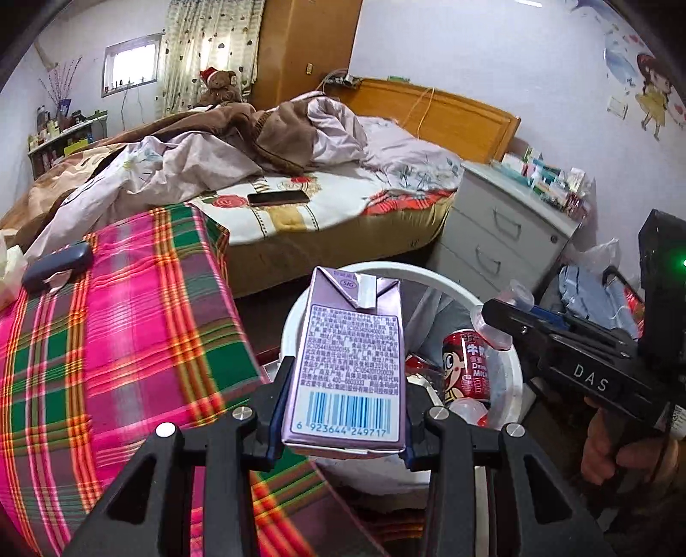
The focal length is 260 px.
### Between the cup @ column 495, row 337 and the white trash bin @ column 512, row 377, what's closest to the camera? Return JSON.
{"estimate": "cup"}

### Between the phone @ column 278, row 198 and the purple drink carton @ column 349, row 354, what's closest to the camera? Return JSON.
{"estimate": "purple drink carton"}

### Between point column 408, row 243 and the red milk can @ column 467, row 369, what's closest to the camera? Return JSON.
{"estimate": "red milk can @ column 467, row 369"}

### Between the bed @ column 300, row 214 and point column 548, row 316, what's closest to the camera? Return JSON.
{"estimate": "point column 548, row 316"}

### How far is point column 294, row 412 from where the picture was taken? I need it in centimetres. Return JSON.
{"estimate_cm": 7.1}

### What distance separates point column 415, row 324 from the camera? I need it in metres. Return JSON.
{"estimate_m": 0.335}

